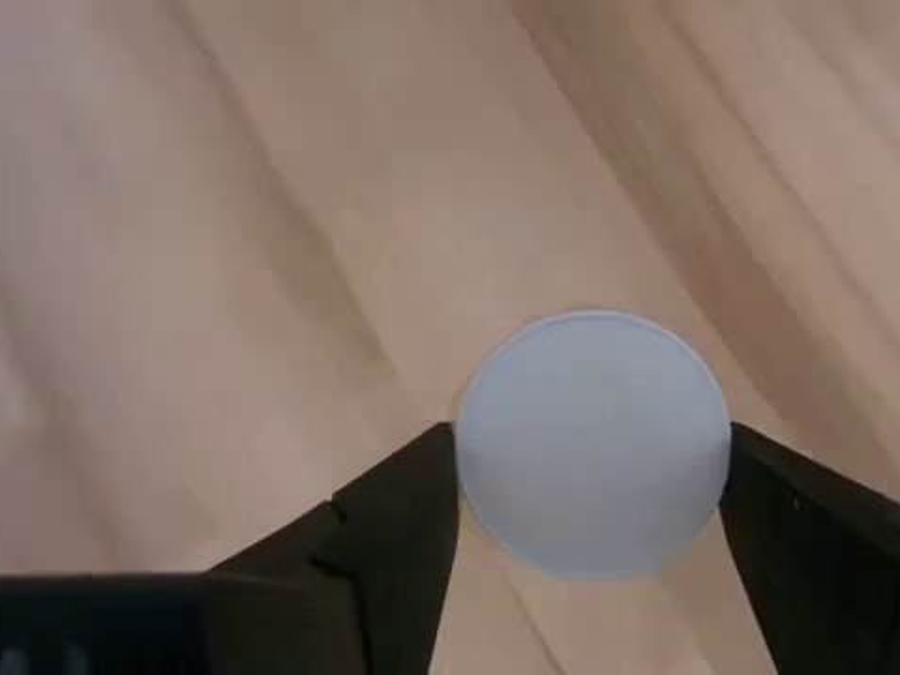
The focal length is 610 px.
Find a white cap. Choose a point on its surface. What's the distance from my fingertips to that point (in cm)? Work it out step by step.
Where the fingertips would meet: pixel (597, 442), depth ~ 10.9 cm
White cap: pixel (593, 415), depth ~ 10.1 cm
Forward = object depth - fingertip depth = 10.1 - 10.9 = -0.8 cm
Right of the fingertips ~ -0.1 cm
Down from the fingertips ~ -0.6 cm
Distance = sqrt(forward**2 + right**2 + down**2) = sqrt((-0.8)**2 + (-0.1)**2 + (-0.6)**2) = 1.0 cm
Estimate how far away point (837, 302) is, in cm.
21.9
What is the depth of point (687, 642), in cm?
21.5
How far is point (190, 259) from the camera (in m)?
0.248
